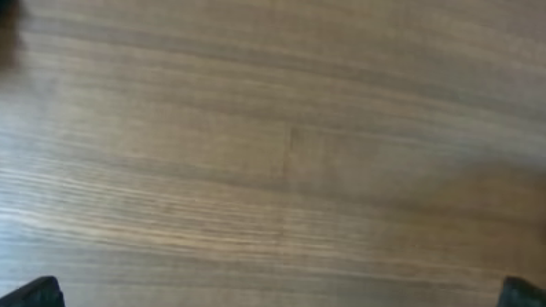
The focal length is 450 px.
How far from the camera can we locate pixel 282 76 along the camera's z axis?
1.128 ft

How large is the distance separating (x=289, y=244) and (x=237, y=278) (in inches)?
1.65

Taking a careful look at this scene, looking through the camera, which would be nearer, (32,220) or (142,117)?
(32,220)

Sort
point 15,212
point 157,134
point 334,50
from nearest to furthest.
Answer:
point 15,212, point 157,134, point 334,50

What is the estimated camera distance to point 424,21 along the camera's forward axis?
1.320 feet

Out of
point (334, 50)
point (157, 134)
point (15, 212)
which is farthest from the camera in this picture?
point (334, 50)

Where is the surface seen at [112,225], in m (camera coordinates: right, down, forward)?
(-0.099, 0.044, 0.278)

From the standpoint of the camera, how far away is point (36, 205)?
0.270 metres

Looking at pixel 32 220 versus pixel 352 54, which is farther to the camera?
pixel 352 54

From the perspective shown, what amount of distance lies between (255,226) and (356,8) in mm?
212

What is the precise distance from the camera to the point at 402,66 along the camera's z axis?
379mm

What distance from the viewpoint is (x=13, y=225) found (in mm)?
263

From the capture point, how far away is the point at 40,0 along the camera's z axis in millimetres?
310

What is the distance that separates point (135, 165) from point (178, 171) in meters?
0.027

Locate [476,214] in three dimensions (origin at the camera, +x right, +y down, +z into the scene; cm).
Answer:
(16.3, 4.9, 35.4)

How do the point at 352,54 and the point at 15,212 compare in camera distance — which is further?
the point at 352,54

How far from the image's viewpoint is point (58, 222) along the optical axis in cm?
27.0

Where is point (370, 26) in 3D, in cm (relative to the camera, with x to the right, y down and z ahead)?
(8.5, -11.0, 38.3)

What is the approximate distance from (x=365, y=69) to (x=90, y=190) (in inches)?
9.01

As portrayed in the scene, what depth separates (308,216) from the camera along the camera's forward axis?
1.033 ft

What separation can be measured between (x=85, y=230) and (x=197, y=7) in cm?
18.2

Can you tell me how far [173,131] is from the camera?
30.7cm
